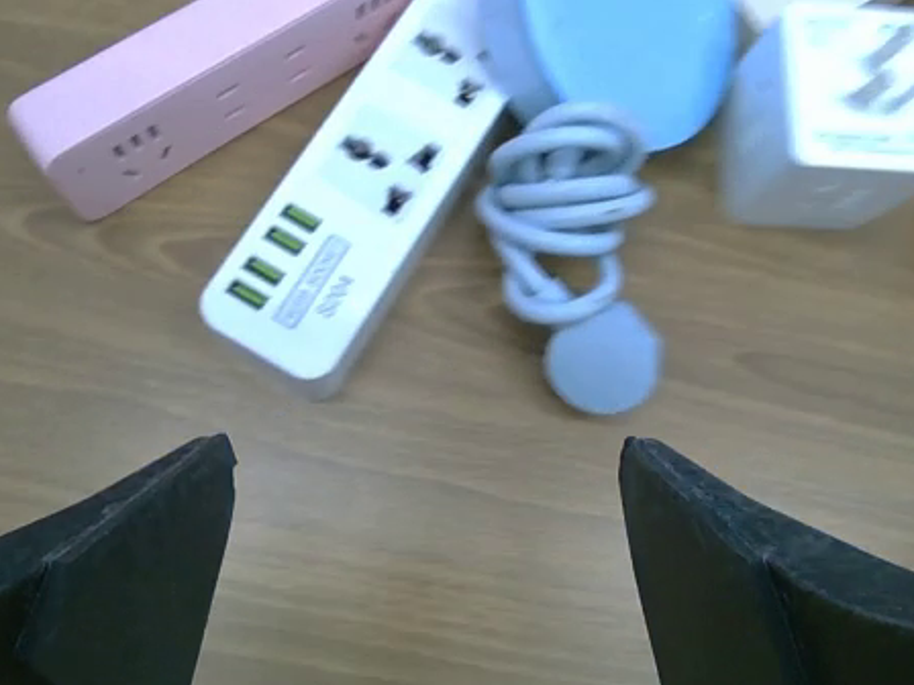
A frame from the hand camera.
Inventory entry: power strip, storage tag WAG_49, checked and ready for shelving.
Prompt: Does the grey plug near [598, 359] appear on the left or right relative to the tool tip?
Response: Right.

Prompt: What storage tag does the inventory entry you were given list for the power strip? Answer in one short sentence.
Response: The storage tag listed is WAG_49.

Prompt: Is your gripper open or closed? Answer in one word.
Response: Open

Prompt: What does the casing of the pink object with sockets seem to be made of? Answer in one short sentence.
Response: It seems to be made of plastic.

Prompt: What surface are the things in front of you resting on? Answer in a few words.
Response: A brown wood-grain surface

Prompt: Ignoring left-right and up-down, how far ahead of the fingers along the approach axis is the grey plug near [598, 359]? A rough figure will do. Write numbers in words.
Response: Eighty-five millimetres.

